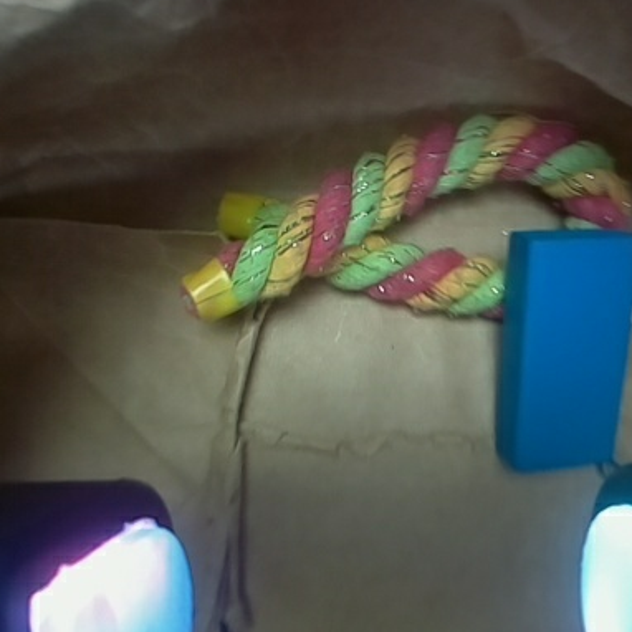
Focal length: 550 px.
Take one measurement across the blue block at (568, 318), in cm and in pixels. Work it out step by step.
Actual size ≈ 6.1 cm
Edges: (556, 468), (576, 233)
Apparent size = √((576 - 556)² + (468 - 233)²) = 236 px
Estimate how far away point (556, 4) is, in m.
0.102
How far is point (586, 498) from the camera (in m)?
0.156
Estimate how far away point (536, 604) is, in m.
0.154
